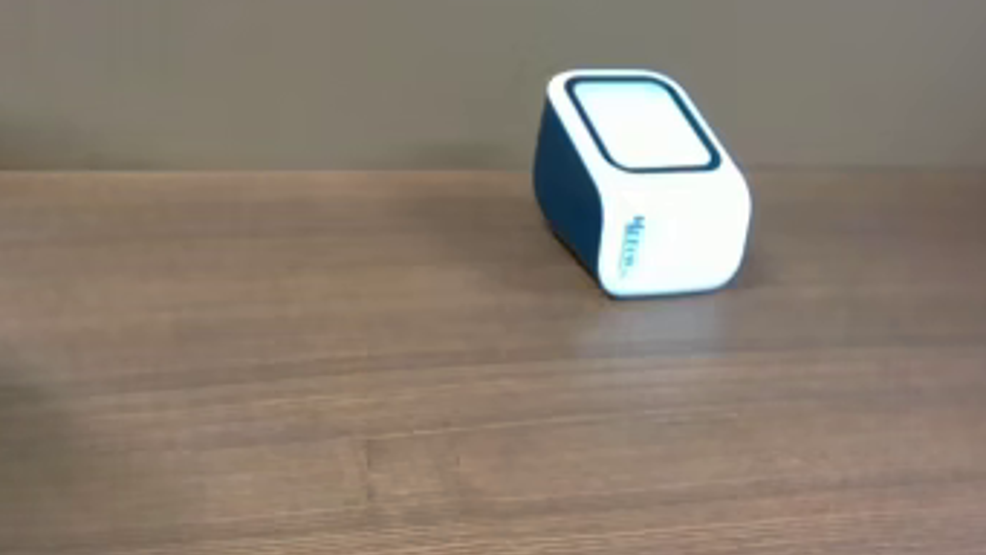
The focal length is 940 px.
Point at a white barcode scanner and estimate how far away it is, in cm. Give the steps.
Location: (640, 183)
Endpoints: (536, 183), (744, 183)
Size in pixels = 744 − 536 = 208 px
True size ≈ 11.2 cm
Distance from the camera = focal length × true size ÷ size in pixels = 940 × 11.2 ÷ 208 = 50.6 cm
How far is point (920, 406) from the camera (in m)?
0.437
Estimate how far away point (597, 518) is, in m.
0.354
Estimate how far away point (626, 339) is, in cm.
46.7
